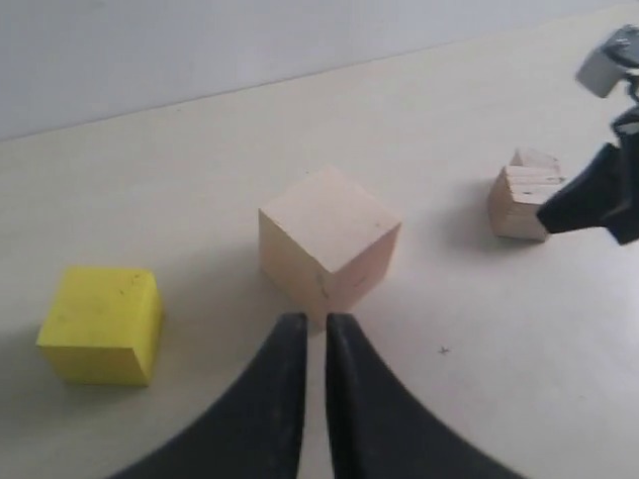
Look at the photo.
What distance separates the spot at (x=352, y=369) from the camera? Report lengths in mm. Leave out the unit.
94
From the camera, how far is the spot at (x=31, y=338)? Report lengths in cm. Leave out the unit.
38
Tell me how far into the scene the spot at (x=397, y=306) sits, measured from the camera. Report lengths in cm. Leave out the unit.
42
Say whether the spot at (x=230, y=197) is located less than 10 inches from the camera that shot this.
No.
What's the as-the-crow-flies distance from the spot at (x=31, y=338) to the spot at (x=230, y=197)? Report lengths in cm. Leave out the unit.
20
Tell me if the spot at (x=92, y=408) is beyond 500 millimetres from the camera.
No.
